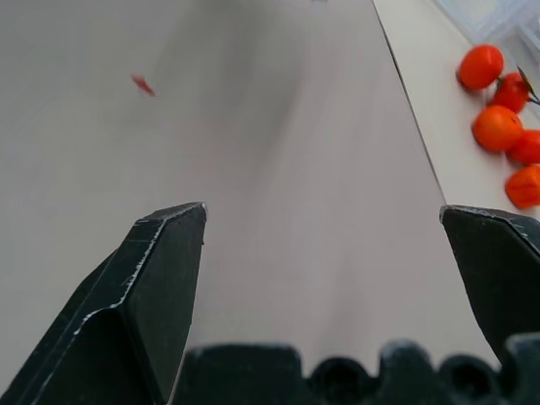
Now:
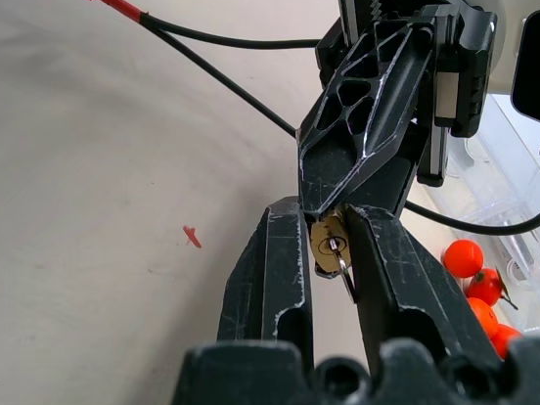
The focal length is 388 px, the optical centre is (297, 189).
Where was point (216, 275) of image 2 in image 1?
[174, 116]
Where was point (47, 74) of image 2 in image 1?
out of view
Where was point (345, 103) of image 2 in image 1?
out of view
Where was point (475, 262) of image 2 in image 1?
[494, 67]
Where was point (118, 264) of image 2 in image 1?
[66, 117]
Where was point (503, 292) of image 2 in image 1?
[530, 93]
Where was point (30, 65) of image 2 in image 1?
out of view
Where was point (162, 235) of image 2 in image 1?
[109, 86]
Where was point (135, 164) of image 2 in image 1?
[65, 24]
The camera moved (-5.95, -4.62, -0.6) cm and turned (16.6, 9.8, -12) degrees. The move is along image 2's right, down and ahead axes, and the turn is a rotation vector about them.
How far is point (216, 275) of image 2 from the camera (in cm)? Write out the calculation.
In image 1: (174, 116)
Lens distortion: small
With the camera's turn undone = (174, 116) rotated by (-16.6, -9.8, 12) degrees = (107, 195)
Shift in x = 107 - 216 = -109 px
Pixels from centre = 107 - 297 = -190 px
Depth = (focal length * move right - pixels from centre * move ahead) / shift = (388 * (-5.95) - (-190) * (-0.6)) / (-109) = (-2308.6 - 114) / (-109) = -2422.6 / (-109) = 22.2 cm
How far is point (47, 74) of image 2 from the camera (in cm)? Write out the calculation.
In image 1: out of view, so can't triangulate
Depth by eye ≈ 20.9 cm
